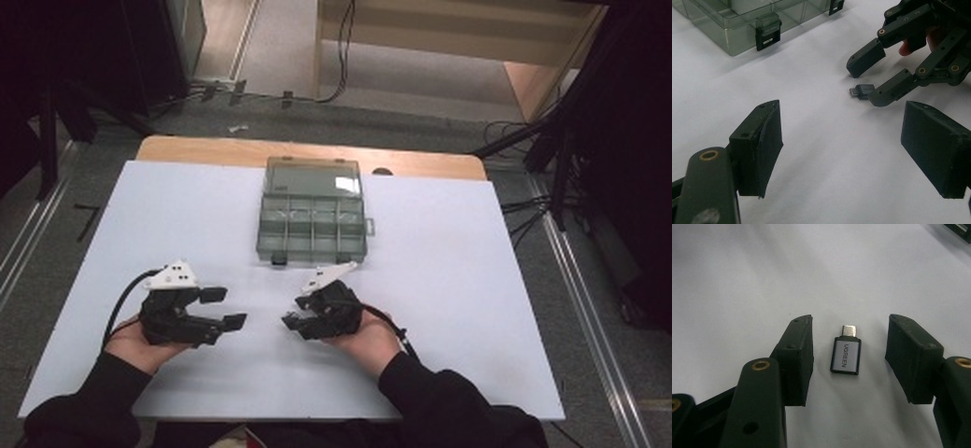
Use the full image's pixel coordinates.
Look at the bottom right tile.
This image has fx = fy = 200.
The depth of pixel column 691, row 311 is 143 mm.
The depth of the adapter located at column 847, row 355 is 101 mm.
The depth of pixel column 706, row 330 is 134 mm.
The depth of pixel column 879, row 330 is 111 mm.
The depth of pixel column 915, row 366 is 70 mm.
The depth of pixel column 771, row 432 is 46 mm.
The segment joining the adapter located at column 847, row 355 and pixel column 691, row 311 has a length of 112 mm.
